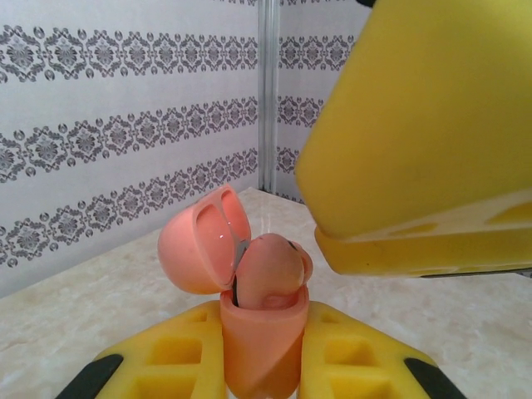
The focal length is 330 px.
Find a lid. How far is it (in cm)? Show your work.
Pixel: (214, 247)
Opposite edges: (185, 210), (232, 280)
Size in the image = √((232 − 185)² + (280 − 210)²) = 84 px
Physical size ≈ 2.0 cm
Depth = focal length × physical size / size in the image = 330 × 2.0 / 84 = 7.9 cm
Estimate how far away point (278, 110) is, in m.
0.852
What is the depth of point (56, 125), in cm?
50.4
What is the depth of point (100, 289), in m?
0.510
